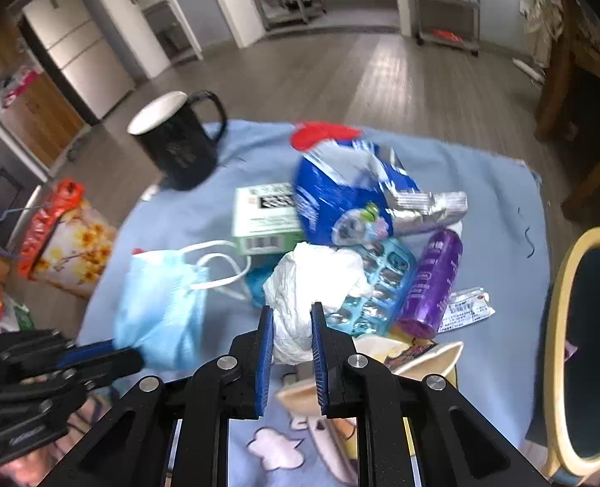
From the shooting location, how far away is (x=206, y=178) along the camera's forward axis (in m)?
0.321

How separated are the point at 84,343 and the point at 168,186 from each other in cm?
25.8

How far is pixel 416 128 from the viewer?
2.023 ft

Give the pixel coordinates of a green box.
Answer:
(264, 216)

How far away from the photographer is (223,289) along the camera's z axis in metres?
0.236

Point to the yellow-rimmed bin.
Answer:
[586, 350]

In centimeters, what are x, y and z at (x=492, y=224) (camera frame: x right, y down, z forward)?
(18.4, -2.0, 19.5)

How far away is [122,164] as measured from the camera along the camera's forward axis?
0.994m

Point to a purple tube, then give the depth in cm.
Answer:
[435,283], 16.2 cm

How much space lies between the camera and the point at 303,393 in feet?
0.357

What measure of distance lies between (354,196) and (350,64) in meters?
1.088

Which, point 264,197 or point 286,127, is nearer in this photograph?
point 264,197

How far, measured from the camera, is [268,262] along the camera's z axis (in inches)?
7.86

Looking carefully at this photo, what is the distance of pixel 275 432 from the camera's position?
160 millimetres

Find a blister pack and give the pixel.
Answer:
(377, 291)

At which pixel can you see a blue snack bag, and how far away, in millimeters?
(347, 191), 138 millimeters

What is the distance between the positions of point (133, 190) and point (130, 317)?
925mm

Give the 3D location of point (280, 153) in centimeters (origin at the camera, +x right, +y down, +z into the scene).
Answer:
(-2.4, -10.9, 29.9)

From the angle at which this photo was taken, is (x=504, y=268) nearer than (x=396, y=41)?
Yes

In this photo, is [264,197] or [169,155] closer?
[264,197]

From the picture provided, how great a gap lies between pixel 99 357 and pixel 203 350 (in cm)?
11.6

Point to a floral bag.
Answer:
(67, 241)

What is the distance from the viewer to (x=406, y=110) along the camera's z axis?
666mm
